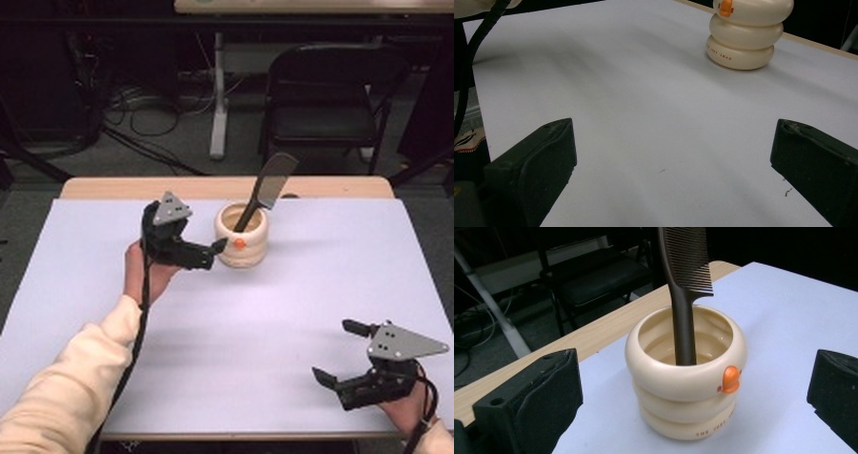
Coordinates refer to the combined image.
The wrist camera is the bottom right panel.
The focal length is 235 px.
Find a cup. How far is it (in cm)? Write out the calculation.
Position in the image: (687, 388)
Edge pixels: (631, 373), (741, 373)
Span in pixels = 741 - 631 = 110 px
Actual span ≈ 8.4 cm
Distance from the camera = focal length * actual span / span in pixels = 235 * 8.4 / 110 = 17.9 cm
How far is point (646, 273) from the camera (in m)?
1.004
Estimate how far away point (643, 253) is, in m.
1.127
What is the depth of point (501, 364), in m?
1.230
